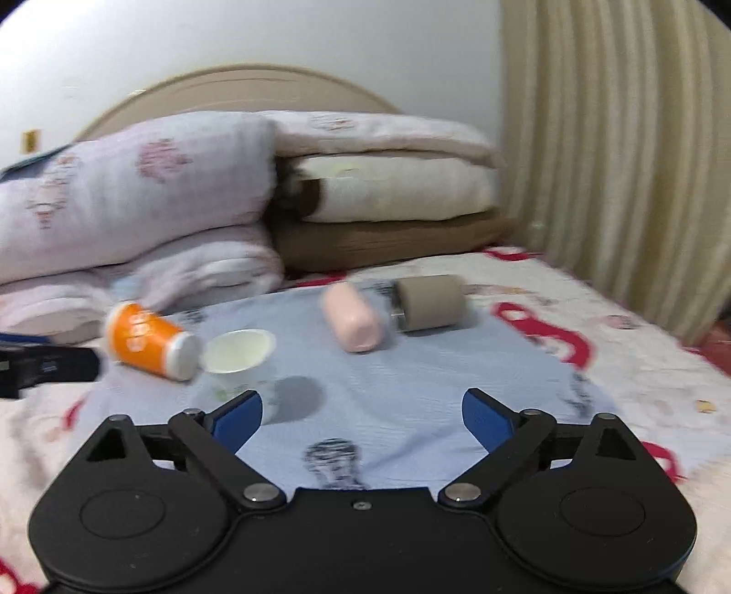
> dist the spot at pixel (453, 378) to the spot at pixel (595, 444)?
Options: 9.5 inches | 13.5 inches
13.5 inches
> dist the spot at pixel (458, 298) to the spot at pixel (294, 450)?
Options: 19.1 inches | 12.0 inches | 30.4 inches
12.0 inches
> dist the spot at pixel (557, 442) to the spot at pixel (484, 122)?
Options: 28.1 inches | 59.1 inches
59.1 inches
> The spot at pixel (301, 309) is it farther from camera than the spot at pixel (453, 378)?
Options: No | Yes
Yes
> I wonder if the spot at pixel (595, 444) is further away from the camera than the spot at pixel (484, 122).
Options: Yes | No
No
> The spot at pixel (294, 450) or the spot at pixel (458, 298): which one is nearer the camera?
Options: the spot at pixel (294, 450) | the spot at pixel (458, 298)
the spot at pixel (294, 450)
